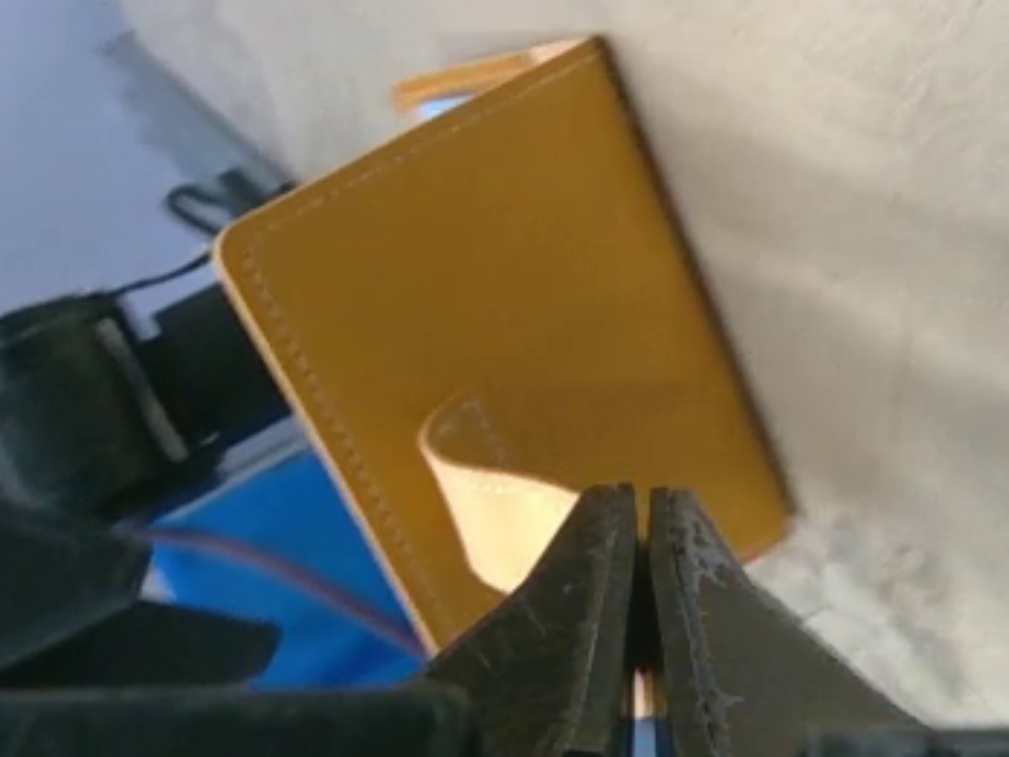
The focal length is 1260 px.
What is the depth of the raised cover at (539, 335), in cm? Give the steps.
True size ≈ 7.5 cm
Opposite edges: (308, 431), (700, 270)
Size in pixels = sqrt((700 - 308)^2 + (431 - 270)^2) = 424 px
Depth = focal length * true size / size in pixels = 1260 * 7.5 / 424 = 22.3 cm
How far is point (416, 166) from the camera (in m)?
0.20
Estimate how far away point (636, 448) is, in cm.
23.0
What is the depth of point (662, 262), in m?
0.23
